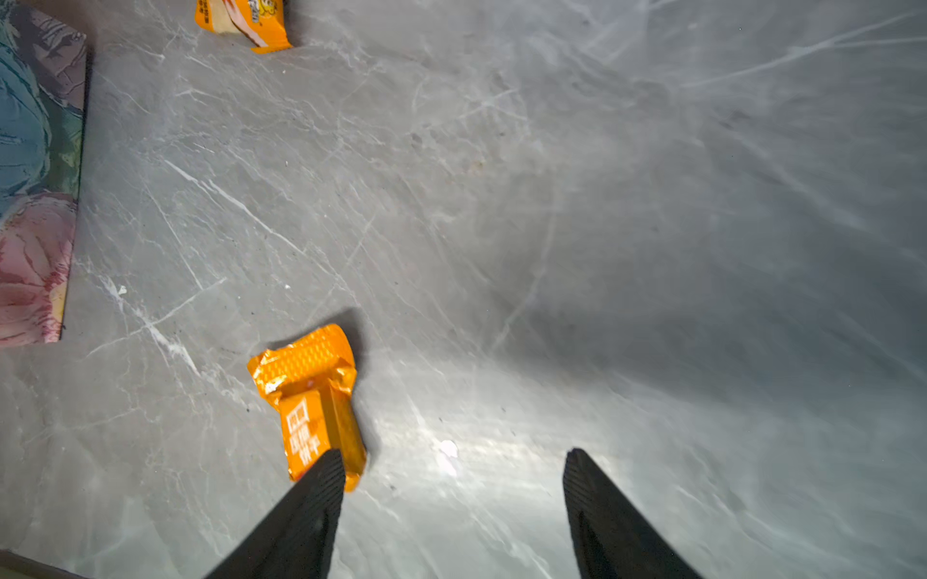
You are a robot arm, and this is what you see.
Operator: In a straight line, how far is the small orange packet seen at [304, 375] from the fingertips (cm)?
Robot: 12.0 centimeters from the fingertips.
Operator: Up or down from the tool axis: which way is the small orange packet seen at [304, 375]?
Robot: Go down.
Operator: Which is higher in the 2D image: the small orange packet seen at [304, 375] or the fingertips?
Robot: The small orange packet seen at [304, 375] is higher in the 2D image.
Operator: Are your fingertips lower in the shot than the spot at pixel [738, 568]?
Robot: No.
